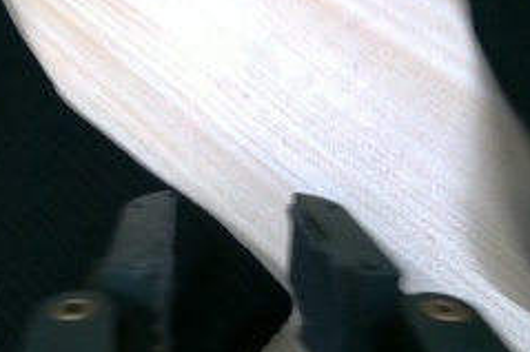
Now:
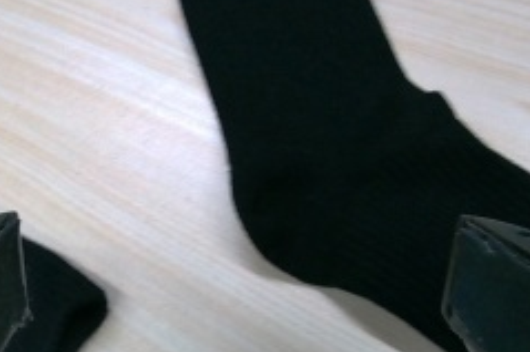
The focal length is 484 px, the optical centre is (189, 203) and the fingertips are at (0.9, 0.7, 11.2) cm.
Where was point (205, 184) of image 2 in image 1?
[450, 152]
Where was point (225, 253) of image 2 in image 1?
[478, 269]
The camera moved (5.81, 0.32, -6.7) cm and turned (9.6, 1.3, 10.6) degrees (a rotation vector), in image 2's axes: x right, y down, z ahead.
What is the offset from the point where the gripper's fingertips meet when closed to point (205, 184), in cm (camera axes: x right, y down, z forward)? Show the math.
Match in image 1: (450, 152)
Lens distortion: small
With the camera's turn undone = (450, 152) rotated by (-9.6, -1.3, -10.6) degrees = (427, 188)
Disparity in x = 427 - 205 = 222 px
Pixels from centre = 427 - 189 = 238 px
Depth = (focal length * move right - pixels from centre * move ahead) / disparity = (484 * 5.81 - 238 * (-6.7)) / 222 = (2812.04 - (-1594.6)) / 222 = 4406.64 / 222 = 19.8 cm
Right of the camera = (x - centre x) * depth / focal length = (205 - 189) * 19.8 / 484 = 0.7 cm
Down from the camera = (y - centre y) * depth / focal length = (184 - 203) * 19.8 / 484 = -0.8 cm
Offset = (right, down, depth) - fingertips = (0.7, -0.8, 19.8) - (0.9, 0.7, 11.2) = (-0.2, -1.5, 8.6) cm
Is that point where the fingertips would close? no
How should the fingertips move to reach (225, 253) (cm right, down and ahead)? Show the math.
Match in image 1: (478, 269)
Lens distortion: small
With the camera's turn undone = (478, 269) rotated by (-9.6, -1.3, -10.6) degrees = (486, 297)
Disparity in x = 486 - 225 = 261 px
Pixels from centre = 486 - 189 = 297 px
Depth = (focal length * move right - pixels from centre * move ahead) / disparity = (484 * 5.81 - 297 * (-6.7)) / 261 = (2812.04 - (-1989.9)) / 261 = 4801.94 / 261 = 18.4 cm
Right of the camera = (x - centre x) * depth / focal length = (225 - 189) * 18.4 / 484 = 1.4 cm
Down from the camera = (y - centre y) * depth / focal length = (253 - 203) * 18.4 / 484 = 1.9 cm
Offset = (right, down, depth) - fingertips = (1.4, 1.9, 18.4) - (0.9, 0.7, 11.2) = (0.5, 1.2, 7.2) cm
Is that point where the fingertips would close? no
